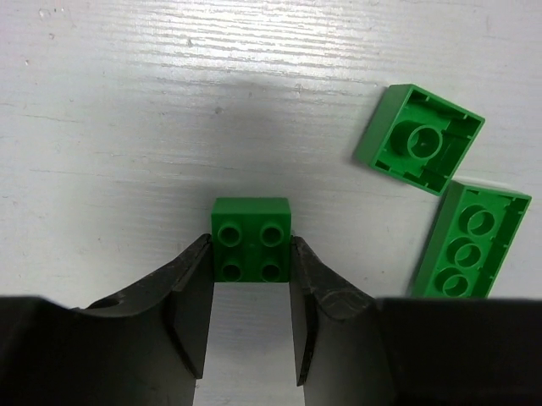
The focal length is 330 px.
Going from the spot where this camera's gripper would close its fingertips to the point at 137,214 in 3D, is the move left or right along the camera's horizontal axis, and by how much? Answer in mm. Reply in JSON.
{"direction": "left", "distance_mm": 51}

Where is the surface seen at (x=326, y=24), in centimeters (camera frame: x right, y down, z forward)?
(2.3, -6.9, 12.5)

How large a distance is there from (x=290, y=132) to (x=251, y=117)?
0.057 feet

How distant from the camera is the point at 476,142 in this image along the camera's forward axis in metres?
0.143

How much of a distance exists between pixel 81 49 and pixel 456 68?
0.481ft

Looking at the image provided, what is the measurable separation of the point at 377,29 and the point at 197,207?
10.2cm

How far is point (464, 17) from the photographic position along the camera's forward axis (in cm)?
12.6

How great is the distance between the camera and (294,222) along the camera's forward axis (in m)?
0.152

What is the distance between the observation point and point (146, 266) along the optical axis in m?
0.156

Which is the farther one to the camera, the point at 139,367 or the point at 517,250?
the point at 517,250

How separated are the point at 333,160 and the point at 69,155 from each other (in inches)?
4.36

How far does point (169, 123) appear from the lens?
5.31 inches

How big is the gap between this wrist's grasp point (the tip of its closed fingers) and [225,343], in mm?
61

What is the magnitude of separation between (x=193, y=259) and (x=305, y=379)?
5.0 centimetres

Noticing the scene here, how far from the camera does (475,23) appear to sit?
12.7cm

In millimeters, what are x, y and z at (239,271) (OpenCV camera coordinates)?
(-11, 28, 139)

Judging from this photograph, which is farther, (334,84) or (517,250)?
(517,250)

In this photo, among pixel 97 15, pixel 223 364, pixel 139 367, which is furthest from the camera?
pixel 223 364

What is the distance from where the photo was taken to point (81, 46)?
0.407 ft

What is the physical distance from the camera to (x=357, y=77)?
0.132 meters

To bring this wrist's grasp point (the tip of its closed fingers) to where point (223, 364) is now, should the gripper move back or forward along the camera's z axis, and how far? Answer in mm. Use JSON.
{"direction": "forward", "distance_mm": 27}

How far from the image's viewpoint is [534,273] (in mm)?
166

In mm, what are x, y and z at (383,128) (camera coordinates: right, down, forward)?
(44, -29, 122)

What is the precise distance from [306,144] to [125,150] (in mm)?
75

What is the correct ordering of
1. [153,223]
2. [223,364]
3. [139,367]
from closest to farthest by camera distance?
[139,367] → [153,223] → [223,364]

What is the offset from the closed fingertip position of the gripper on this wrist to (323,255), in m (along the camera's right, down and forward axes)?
(0.033, 0.007, 0.008)
